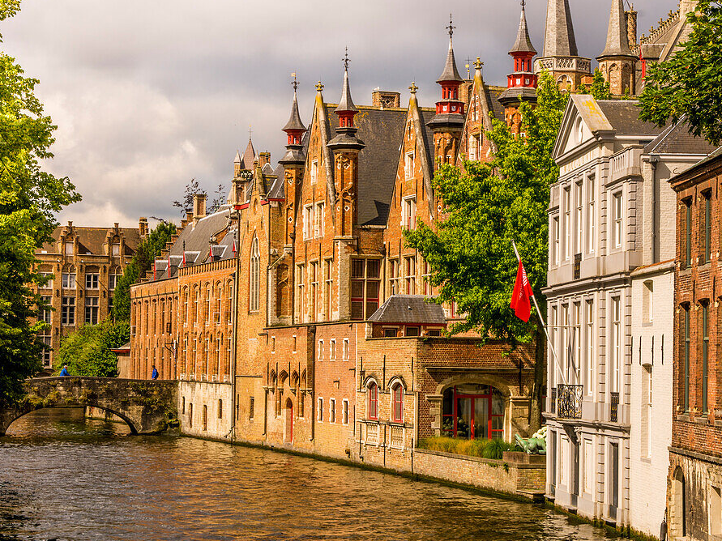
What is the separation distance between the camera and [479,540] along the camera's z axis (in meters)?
32.9

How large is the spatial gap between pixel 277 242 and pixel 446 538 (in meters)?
42.6

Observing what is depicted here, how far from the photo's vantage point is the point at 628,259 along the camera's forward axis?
32.1 metres

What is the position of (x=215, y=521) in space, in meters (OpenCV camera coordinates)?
(-4.39, 7.59, 38.61)

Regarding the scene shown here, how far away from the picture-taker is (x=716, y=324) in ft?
87.8

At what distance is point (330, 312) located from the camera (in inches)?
2661

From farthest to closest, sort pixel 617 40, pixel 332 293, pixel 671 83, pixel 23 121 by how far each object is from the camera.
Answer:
1. pixel 332 293
2. pixel 617 40
3. pixel 23 121
4. pixel 671 83

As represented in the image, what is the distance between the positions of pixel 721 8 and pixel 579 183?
15703 millimetres

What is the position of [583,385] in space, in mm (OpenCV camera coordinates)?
(6318, 3251, 35972)

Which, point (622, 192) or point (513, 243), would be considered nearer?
point (622, 192)

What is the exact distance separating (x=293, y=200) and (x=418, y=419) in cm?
2682

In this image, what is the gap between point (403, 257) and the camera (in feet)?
208

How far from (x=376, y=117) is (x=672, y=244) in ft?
131

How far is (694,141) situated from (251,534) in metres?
16.1

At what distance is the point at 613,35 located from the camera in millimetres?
54943

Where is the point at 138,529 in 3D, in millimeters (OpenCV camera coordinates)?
(-6460, 7508, 37034)

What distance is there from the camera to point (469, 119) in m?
57.3

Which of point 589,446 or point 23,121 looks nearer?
point 23,121

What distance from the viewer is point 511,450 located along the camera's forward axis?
41859mm

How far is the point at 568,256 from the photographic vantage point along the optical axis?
37535 mm

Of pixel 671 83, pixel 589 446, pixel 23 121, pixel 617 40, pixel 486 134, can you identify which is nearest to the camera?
pixel 671 83

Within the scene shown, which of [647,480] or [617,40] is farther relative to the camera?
[617,40]

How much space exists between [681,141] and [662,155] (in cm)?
98
